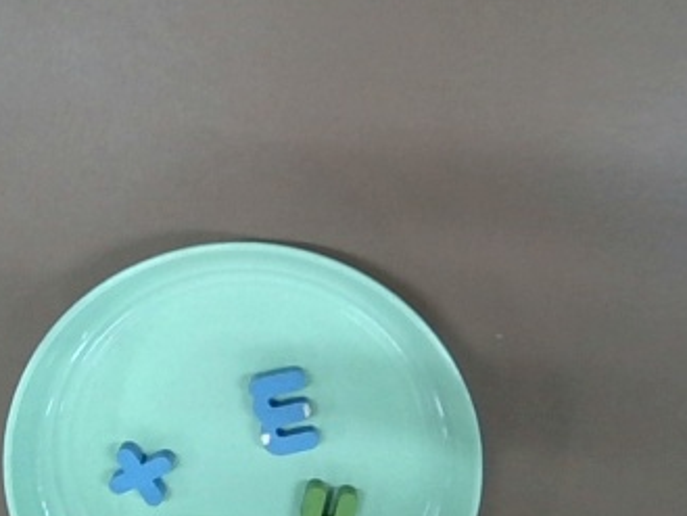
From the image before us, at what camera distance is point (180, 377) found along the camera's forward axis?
1.155 ft

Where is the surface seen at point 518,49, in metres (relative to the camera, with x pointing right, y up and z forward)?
(0.073, 0.087, 0.338)

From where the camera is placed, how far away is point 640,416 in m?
0.368

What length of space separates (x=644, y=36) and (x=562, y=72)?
3.7 centimetres

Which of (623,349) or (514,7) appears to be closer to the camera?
(514,7)

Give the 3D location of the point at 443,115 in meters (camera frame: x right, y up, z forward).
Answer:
(0.042, 0.059, 0.341)

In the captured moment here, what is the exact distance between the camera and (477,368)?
1.184 ft

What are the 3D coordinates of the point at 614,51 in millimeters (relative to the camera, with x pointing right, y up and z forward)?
(114, 86, 339)

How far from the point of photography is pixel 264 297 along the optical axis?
34.6cm

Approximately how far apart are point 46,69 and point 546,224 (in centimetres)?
21.9

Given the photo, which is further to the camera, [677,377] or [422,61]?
[677,377]

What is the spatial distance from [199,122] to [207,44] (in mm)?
31

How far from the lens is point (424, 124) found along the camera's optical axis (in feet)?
1.121

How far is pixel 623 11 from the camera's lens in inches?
13.26

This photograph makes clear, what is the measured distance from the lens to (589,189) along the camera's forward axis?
349 mm

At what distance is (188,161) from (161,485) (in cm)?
14.3

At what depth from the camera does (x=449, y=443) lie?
0.350 metres

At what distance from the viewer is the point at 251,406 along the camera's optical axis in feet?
1.168

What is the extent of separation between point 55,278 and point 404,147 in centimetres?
15.9

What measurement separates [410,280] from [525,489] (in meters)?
0.114

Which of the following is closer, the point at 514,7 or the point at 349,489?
the point at 514,7
